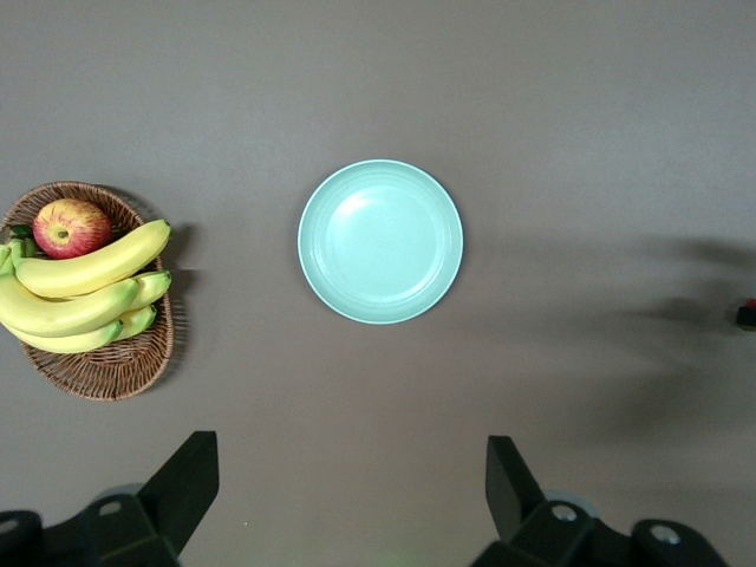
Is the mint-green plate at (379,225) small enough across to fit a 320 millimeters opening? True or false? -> True.
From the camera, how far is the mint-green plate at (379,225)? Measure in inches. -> 22.3 inches from the camera.
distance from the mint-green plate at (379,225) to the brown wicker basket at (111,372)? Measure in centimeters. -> Roughly 40.5 centimeters in a straight line.
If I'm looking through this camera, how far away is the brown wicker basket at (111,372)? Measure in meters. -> Maybe 0.603 meters.
